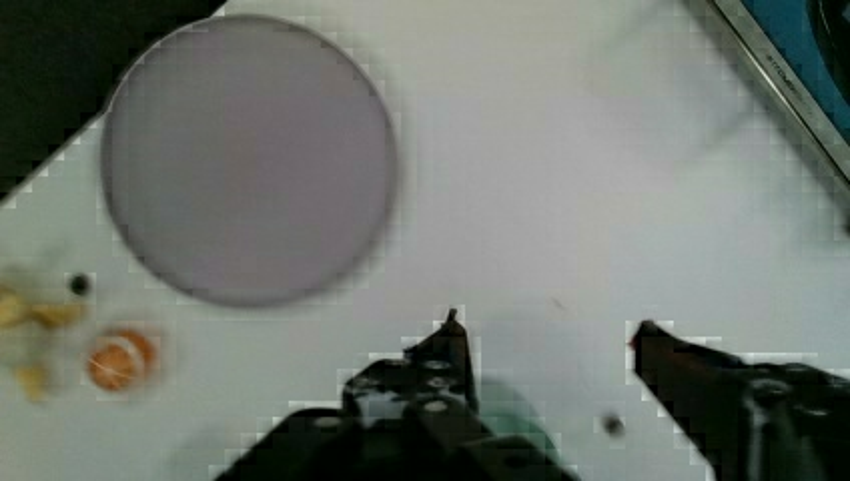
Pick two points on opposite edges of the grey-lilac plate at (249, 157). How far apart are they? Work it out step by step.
True size ≈ 24.8 cm
Opposite edges: (101, 160), (395, 160)
Size in the image = 395 − 101 = 294 px
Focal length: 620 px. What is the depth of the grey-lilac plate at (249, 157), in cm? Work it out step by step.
Distance = focal length × true size / size in the image = 620 × 24.8 / 294 = 52.3 cm
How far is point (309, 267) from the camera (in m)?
0.540
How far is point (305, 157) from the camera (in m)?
0.530
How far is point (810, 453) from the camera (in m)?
0.091
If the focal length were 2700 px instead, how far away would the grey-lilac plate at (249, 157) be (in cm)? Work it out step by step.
Distance = focal length × true size / size in the image = 2700 × 24.8 / 294 = 227.8 cm
